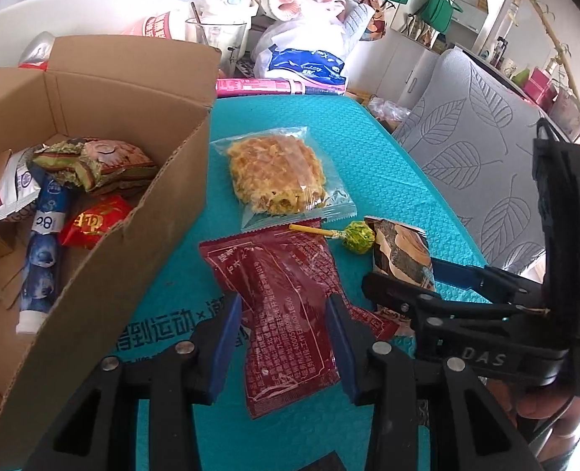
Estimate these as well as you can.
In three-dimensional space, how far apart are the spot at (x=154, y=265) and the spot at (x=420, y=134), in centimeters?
Best guess: 53 cm.
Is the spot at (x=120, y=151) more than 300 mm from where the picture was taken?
No.
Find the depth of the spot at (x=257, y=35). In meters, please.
Estimated at 0.38 m.
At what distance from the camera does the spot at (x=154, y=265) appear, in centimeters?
Maybe 14 cm.
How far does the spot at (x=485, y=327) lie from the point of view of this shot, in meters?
Close to 0.09 m.
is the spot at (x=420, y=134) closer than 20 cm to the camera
No.
